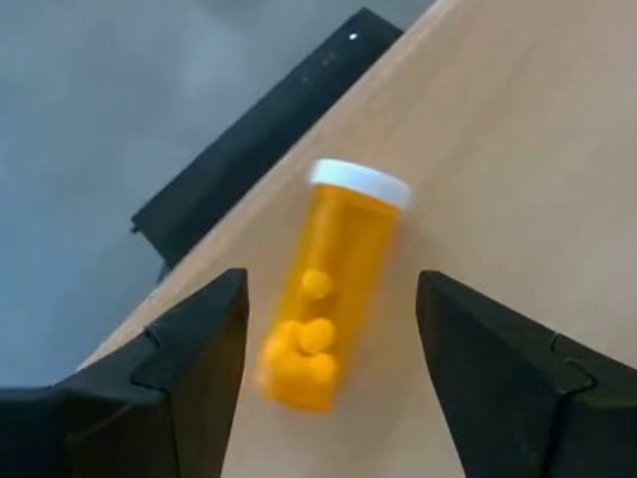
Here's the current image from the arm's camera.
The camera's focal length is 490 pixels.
1. How far forward of the tool tip is the orange medicine bottle, along the tool axis (centimetres)? Tell me briefly.
Still 1.9cm.
2. The orange medicine bottle: lateral and vertical shift needed to align the TCP (centimetres)? Tell me briefly.
Move the gripper 0.3cm left and 1.6cm down.
